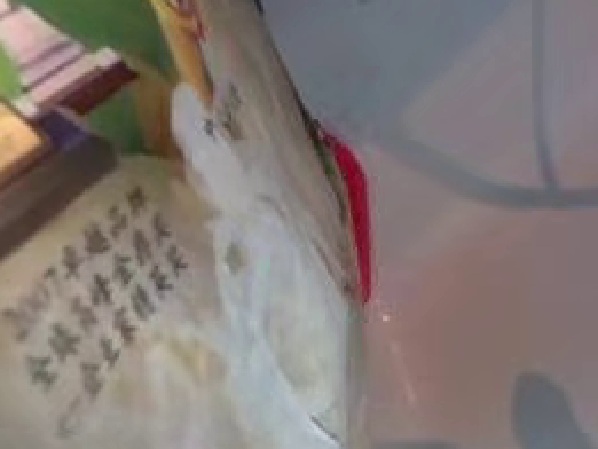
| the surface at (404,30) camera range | 23.9 centimetres |
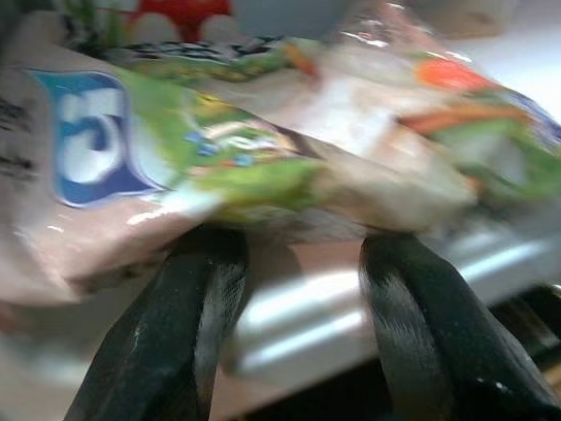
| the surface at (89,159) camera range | 8.8 centimetres |
